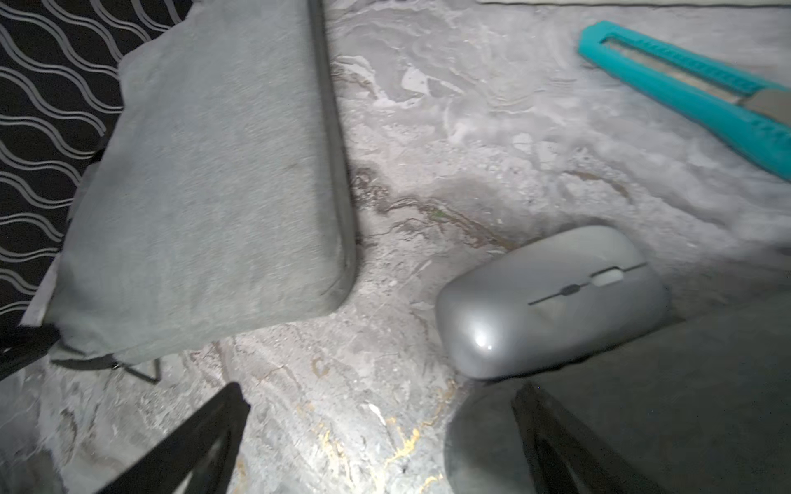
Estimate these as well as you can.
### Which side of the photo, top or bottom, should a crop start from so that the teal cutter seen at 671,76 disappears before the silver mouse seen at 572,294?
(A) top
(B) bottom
A

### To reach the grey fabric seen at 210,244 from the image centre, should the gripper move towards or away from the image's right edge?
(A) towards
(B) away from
B

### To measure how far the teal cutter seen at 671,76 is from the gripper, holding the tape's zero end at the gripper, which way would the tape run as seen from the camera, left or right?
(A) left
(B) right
B

